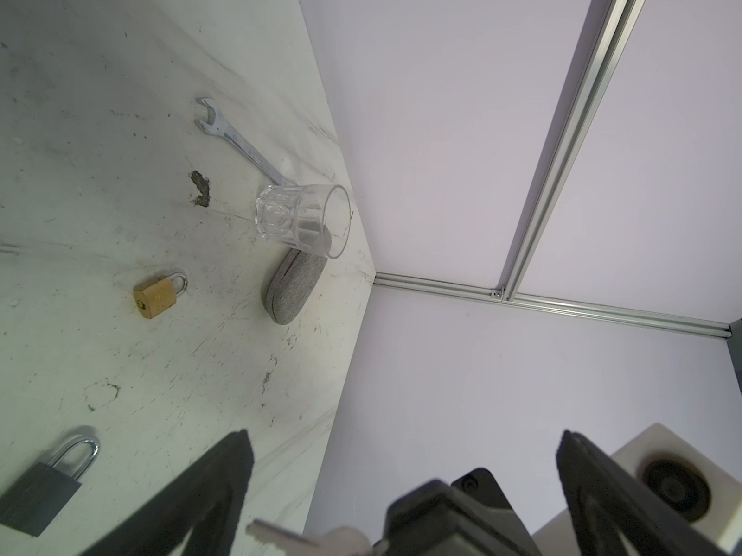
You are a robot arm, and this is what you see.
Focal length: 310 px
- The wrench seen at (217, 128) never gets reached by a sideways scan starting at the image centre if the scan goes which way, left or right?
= right
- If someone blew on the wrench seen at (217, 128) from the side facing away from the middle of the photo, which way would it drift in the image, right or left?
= right
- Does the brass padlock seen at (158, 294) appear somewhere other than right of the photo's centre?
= yes
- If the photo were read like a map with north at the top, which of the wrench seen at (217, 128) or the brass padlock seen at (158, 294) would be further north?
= the wrench
